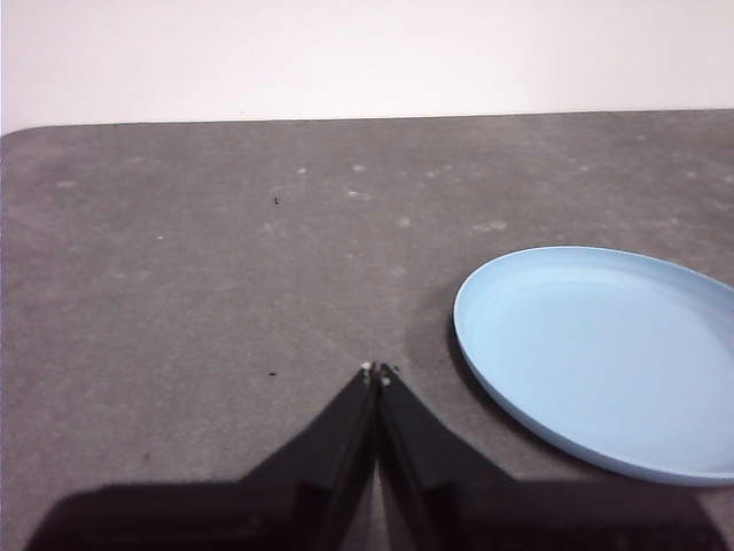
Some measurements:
Prompt: Operator check: the plate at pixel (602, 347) left or right of TCP?
[1] right
[2] left
Response: 1

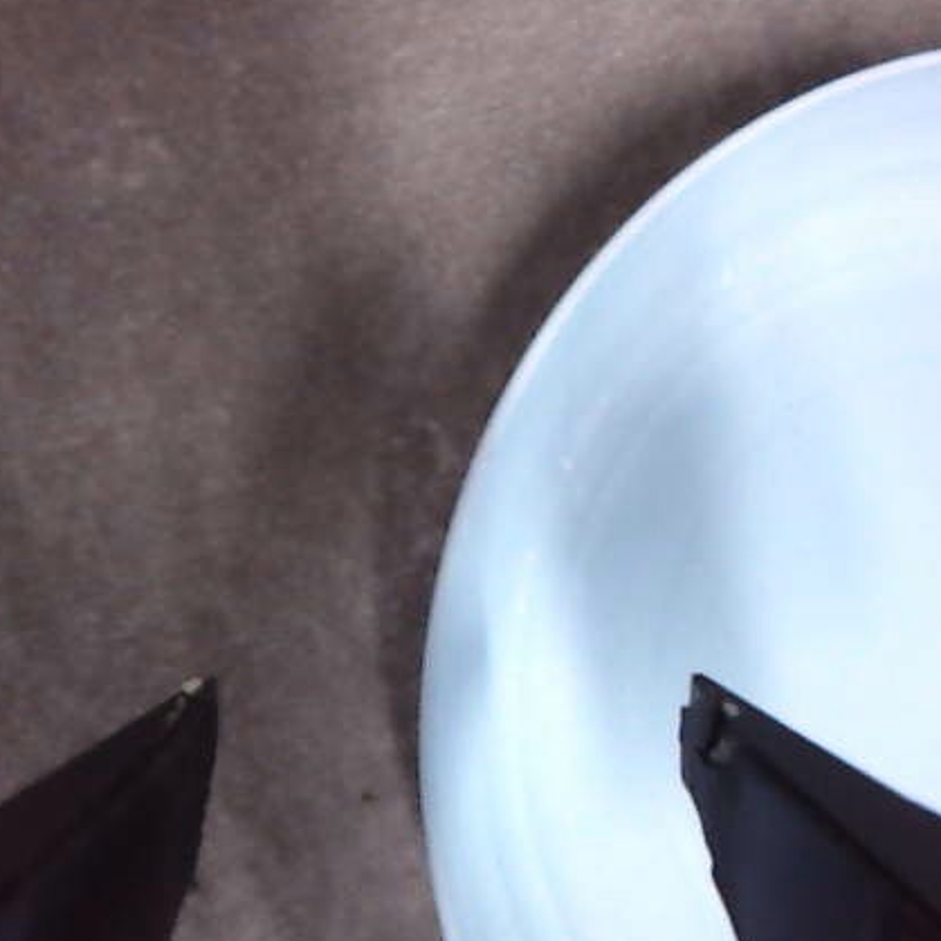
Prompt: Operator check: the plate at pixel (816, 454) left or right of TCP?
[1] right
[2] left
Response: 1

